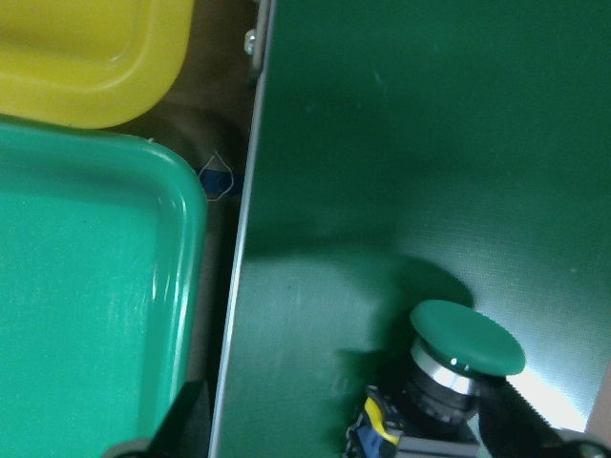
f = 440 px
(1) If you measured from the camera, would point [4, 435] or point [472, 397] be closer?
Solution: Point [472, 397].
(2) Measure point [433, 322] to point [296, 113], straight line. I need it in mm. No need to be exact.
Solution: Approx. 79mm.
(3) Please tell me the depth of point [498, 300] as seen from the camera. I need it in mm. No need to be exact.
Solution: Approx. 159mm.
(4) Give the depth of point [433, 322] relative to the camera. I need it in mm. No need to be exact.
Solution: Approx. 144mm.
(5) i need the depth for point [296, 113]
I need it in mm. No need to be exact.
Solution: Approx. 131mm.
